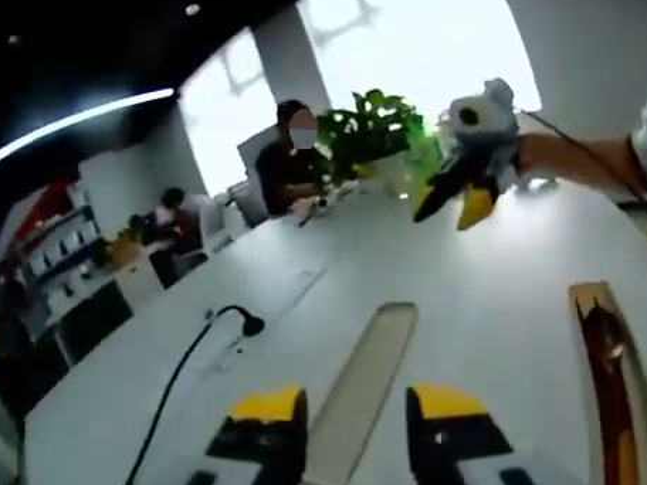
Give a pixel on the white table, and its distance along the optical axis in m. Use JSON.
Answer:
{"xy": [493, 277], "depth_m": 0.339}

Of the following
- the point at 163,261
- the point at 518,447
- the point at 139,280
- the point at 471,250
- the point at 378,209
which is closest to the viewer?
the point at 518,447

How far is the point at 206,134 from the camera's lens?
148.31 inches

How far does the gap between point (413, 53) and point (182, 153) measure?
3.72 metres

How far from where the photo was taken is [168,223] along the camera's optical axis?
2.79 metres

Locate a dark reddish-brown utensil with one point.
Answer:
[610, 390]

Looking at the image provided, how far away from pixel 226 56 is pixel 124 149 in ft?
9.18

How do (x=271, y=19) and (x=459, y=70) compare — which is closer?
(x=459, y=70)

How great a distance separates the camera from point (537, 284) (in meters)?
0.29

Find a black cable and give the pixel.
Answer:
[159,413]

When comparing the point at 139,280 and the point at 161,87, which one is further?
the point at 161,87

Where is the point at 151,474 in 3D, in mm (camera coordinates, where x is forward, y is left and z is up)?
(208, 202, -246)

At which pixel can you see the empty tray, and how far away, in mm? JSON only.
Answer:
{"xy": [362, 397], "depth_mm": 246}

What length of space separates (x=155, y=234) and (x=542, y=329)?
341.8 cm

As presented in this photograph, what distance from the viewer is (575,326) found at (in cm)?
20.2

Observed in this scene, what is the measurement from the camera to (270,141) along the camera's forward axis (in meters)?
2.68

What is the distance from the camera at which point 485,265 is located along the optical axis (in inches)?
14.61

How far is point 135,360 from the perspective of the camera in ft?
1.58

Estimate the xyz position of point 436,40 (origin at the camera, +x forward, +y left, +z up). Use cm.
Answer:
(188.2, -85.2, 167.5)

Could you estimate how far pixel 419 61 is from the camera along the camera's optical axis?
80.76 inches

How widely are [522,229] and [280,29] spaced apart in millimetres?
3173
